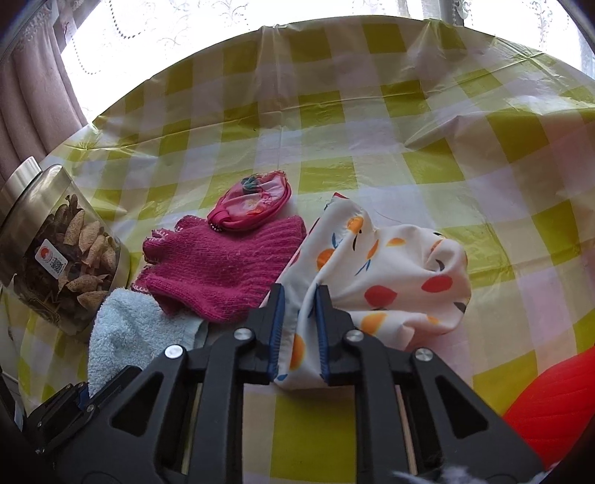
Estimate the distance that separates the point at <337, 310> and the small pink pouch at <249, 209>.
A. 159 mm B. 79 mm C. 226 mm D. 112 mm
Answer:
D
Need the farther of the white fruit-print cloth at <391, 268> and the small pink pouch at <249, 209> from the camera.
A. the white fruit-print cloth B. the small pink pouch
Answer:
B
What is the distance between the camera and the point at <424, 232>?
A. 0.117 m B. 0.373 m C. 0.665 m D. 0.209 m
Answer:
A
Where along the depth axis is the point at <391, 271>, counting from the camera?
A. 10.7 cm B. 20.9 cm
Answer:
A
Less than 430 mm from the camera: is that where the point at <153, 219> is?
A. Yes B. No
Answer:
A
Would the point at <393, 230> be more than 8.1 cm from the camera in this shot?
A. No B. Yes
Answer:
B
